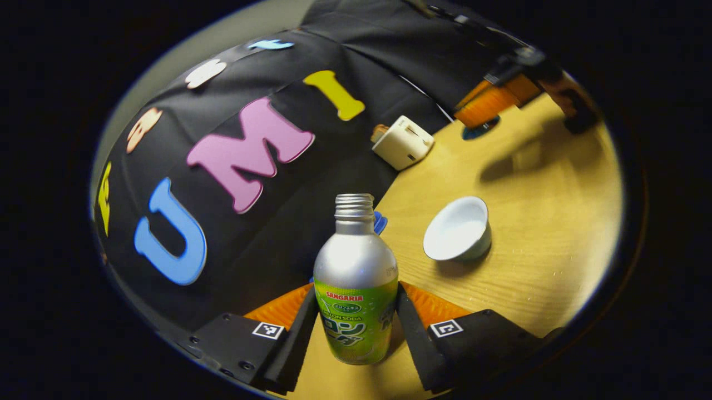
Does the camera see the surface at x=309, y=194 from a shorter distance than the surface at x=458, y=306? No
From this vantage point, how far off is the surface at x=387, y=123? Approx. 64.1 centimetres
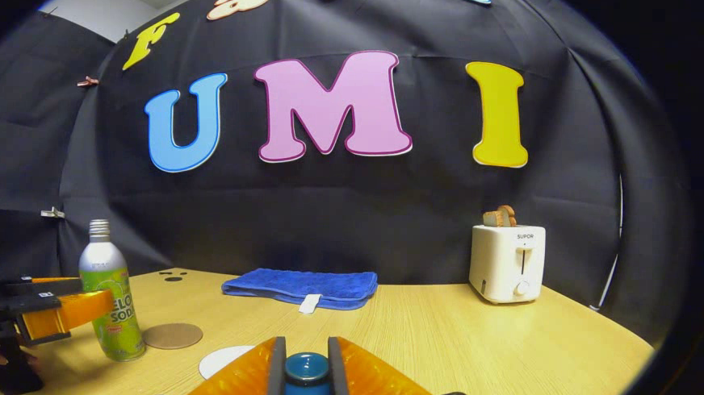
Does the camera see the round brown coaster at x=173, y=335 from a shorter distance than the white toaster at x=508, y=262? Yes
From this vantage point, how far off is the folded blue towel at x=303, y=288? Approx. 57.6 centimetres
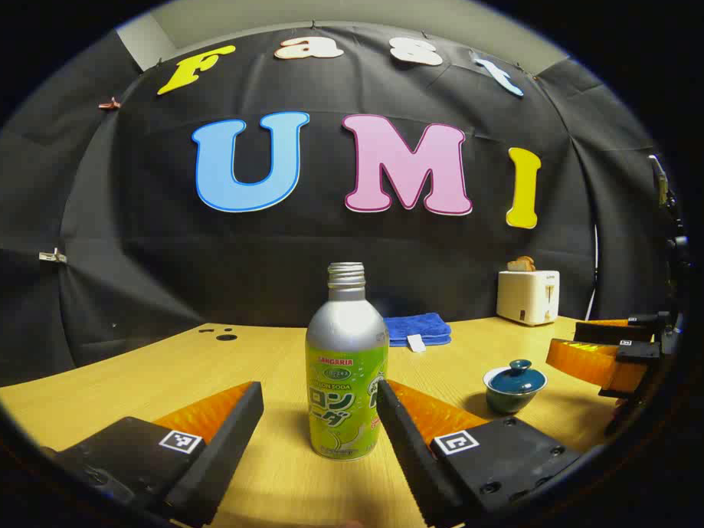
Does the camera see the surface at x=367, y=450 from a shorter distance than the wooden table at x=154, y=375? Yes
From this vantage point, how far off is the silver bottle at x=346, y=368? Approx. 15.1 centimetres
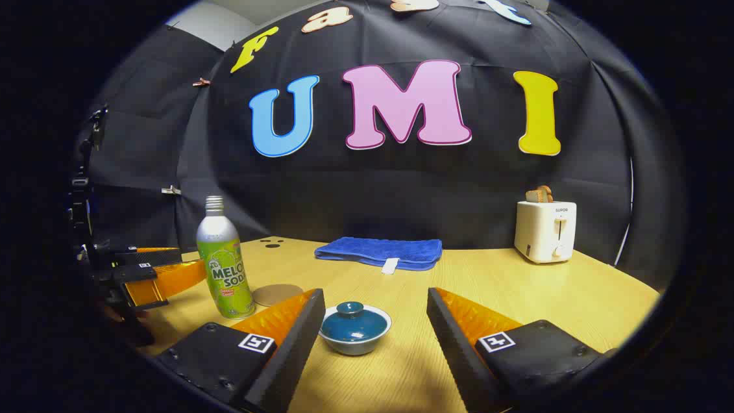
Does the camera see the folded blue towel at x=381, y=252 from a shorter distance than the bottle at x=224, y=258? No
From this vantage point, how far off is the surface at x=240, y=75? Approx. 70.9 centimetres
